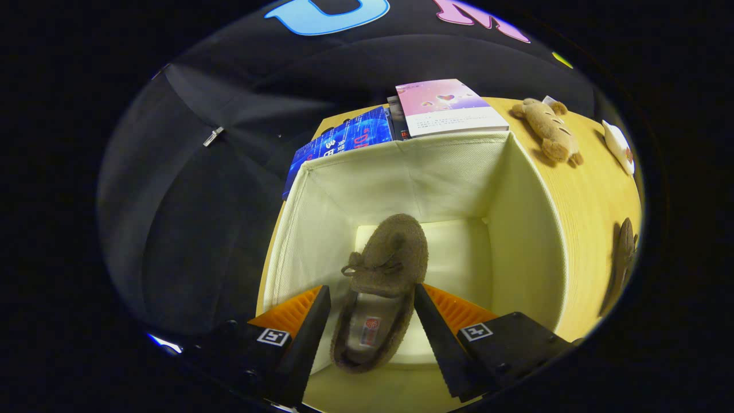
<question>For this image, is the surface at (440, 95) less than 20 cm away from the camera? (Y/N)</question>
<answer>N.</answer>
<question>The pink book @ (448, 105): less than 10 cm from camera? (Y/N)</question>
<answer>N.</answer>
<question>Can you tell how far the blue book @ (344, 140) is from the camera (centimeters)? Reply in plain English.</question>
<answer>The scene depth at the blue book @ (344, 140) is 34.8 cm.</answer>
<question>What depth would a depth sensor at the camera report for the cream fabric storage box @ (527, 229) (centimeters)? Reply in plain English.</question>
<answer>Measured from the camera, the cream fabric storage box @ (527, 229) is 10.8 cm away.</answer>
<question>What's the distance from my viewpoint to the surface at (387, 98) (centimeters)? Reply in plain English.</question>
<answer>The picture puts the surface at (387, 98) at a depth of 39.0 cm.</answer>
